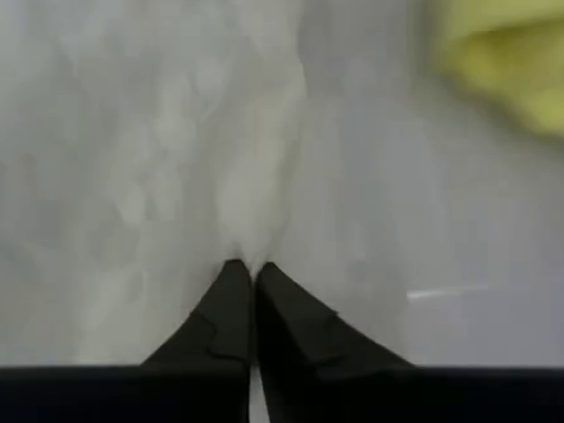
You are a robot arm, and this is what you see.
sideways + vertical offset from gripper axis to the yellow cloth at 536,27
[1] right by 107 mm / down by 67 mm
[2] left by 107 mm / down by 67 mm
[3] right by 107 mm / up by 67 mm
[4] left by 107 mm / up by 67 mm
[3]
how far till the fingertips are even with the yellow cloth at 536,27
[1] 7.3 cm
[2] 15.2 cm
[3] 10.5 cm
[1]
